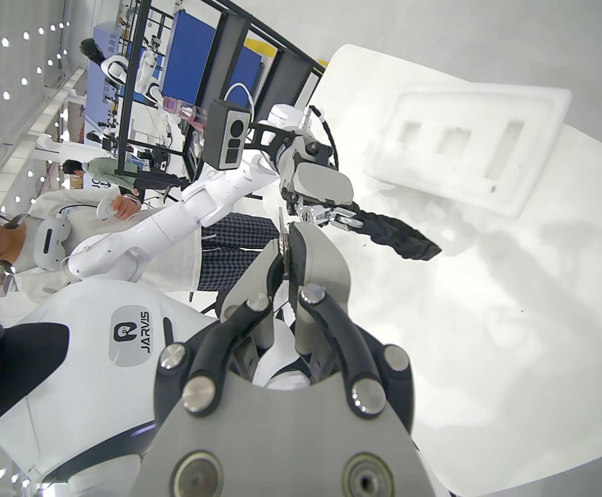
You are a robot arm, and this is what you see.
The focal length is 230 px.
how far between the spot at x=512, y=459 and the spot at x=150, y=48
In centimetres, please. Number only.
381.3
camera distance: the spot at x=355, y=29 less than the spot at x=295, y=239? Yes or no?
No
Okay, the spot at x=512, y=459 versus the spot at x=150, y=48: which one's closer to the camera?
spot at x=512, y=459
